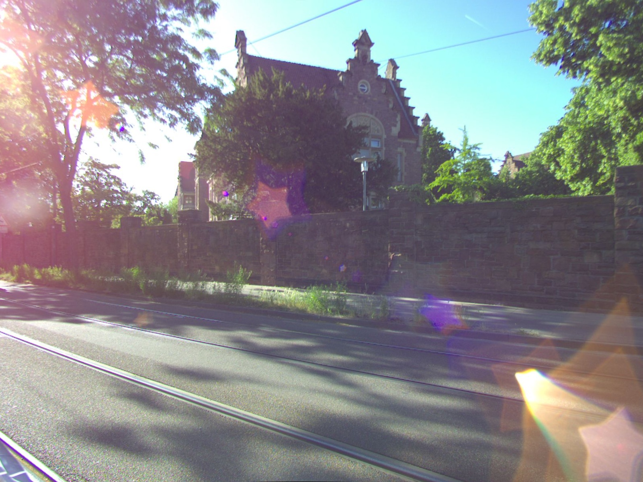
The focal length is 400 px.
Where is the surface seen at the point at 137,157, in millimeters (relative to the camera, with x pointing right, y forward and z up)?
(-9091, 19388, 4032)

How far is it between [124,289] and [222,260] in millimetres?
3576

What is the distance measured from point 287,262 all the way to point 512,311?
679cm

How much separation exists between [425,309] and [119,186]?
43.3 m

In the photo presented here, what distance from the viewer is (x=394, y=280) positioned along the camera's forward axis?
10674mm

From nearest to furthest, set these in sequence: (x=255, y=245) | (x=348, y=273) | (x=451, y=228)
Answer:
(x=451, y=228) → (x=348, y=273) → (x=255, y=245)

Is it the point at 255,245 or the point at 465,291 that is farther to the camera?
the point at 255,245

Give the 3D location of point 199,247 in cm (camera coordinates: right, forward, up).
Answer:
(-488, 1574, -24)

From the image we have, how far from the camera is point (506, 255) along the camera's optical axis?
30.1 feet

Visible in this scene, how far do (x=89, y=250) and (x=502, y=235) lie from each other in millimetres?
20511

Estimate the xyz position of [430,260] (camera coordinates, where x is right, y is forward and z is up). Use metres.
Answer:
(2.71, 10.21, -0.46)

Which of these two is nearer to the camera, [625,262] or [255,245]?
[625,262]

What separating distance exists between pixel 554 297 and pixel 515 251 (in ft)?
3.96

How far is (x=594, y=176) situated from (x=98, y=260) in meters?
22.5

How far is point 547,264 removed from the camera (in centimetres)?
870

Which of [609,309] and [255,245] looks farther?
[255,245]

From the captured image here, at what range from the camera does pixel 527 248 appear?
8.92 m

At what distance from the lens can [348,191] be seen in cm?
1944

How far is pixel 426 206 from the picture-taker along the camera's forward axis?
10.2 m

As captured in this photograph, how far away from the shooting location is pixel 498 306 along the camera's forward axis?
29.4 feet

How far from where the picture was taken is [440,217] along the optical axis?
1003 cm

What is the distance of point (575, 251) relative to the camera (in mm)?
8402

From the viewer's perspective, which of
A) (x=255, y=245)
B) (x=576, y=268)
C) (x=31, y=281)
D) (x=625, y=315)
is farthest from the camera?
(x=31, y=281)
